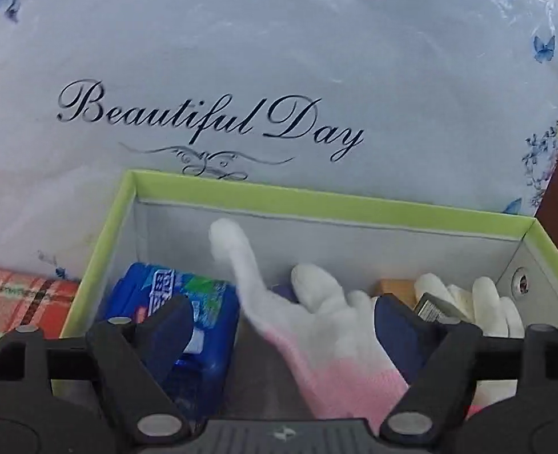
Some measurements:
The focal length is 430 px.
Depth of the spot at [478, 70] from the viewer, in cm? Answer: 21.4 centimetres
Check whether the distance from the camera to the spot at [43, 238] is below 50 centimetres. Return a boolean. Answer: true
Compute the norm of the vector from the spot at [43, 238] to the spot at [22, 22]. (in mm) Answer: 149 millimetres
